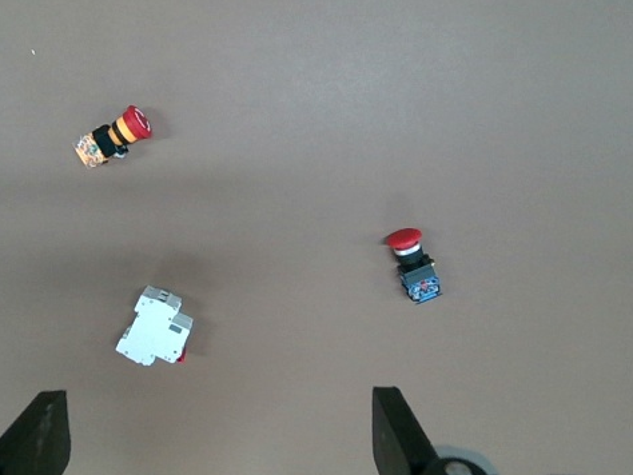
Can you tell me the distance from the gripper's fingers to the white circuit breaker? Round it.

Around 42 cm to the white circuit breaker.

